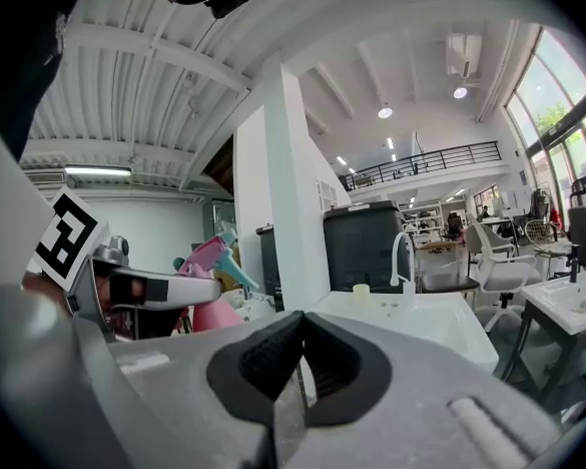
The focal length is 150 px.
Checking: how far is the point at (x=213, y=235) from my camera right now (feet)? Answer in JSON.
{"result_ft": 7.3}
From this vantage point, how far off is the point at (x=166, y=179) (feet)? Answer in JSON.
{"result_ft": 9.7}
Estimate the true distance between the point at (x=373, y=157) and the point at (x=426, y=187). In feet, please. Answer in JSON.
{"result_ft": 7.7}
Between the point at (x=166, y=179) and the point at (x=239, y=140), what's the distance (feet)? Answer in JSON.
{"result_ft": 8.8}
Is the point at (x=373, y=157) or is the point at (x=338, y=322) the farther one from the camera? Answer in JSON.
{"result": "point at (x=373, y=157)"}
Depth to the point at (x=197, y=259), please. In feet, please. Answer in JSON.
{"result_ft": 0.5}
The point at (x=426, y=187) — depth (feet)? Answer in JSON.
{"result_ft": 13.3}
